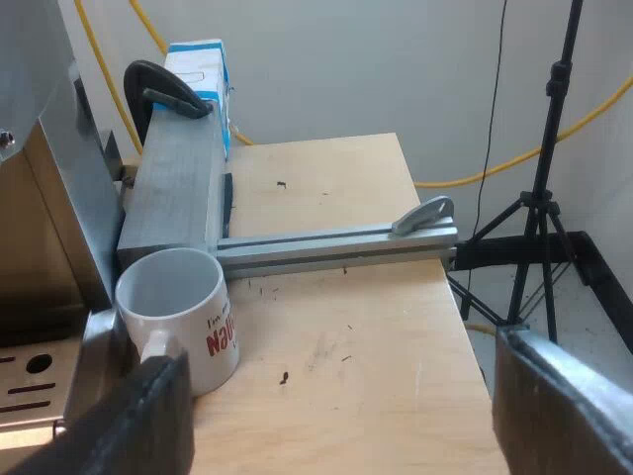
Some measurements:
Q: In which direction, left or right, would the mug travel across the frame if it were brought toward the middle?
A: right
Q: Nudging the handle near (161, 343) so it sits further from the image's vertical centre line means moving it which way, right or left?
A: left
